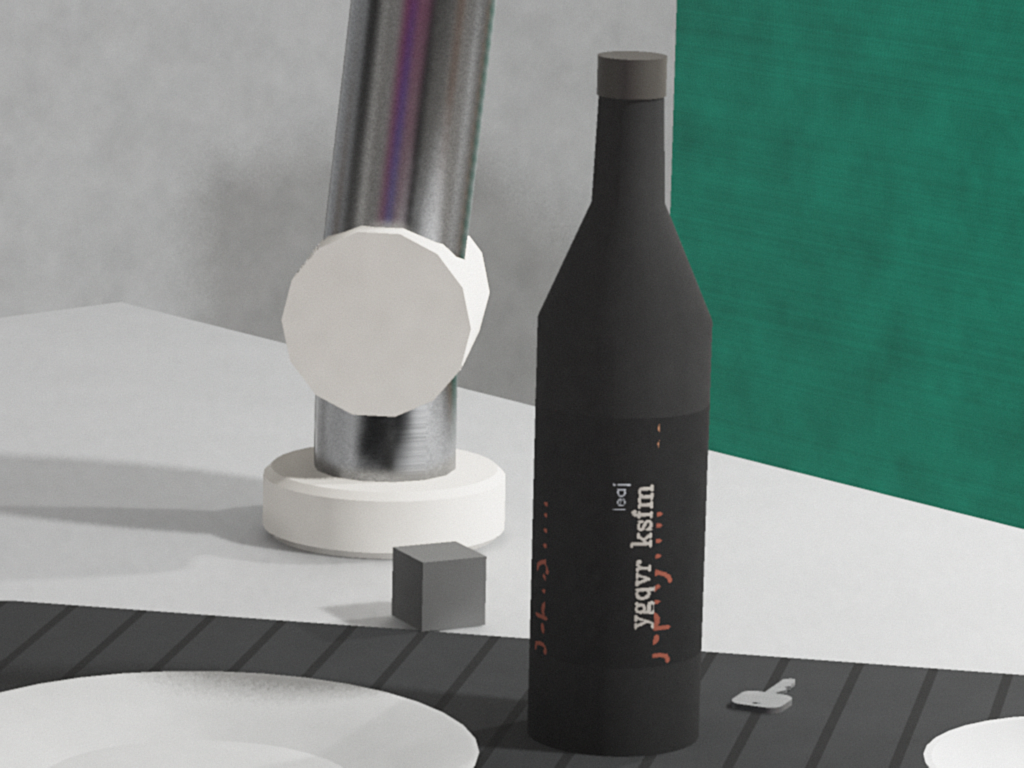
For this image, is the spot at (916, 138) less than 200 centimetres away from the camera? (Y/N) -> N
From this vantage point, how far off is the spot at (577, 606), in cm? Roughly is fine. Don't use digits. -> One hundred ninety-two centimetres
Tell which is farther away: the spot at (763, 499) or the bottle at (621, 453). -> The spot at (763, 499)
